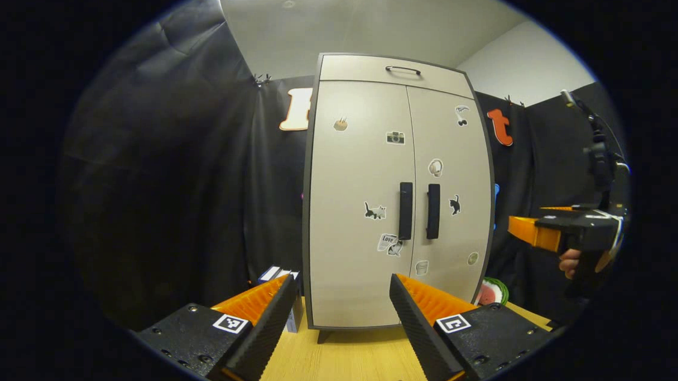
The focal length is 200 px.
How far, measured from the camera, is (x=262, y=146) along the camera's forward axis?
879mm

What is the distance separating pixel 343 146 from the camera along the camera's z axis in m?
0.432

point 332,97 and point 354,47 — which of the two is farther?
point 354,47

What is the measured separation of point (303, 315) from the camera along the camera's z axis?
2.037 feet

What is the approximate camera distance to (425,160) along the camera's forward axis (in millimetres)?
428

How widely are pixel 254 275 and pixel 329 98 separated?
969 mm

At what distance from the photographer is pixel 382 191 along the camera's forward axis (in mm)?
426

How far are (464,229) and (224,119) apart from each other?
92.1 centimetres

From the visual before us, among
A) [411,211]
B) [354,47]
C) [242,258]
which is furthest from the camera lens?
[354,47]

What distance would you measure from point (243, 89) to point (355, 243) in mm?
894

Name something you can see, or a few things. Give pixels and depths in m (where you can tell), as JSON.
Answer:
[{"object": "shoe cabinet", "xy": [396, 190], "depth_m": 0.425}, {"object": "pale wooden table", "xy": [343, 364]}]

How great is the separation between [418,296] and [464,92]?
65.7cm

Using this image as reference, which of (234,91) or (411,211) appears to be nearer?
(411,211)

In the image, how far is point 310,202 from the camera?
0.424m

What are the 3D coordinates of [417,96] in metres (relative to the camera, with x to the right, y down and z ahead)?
(0.216, -0.299, 0.445)

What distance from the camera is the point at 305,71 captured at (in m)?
0.926

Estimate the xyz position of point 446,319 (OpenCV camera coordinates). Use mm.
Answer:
(53, 72, 63)

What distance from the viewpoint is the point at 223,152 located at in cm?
66.1
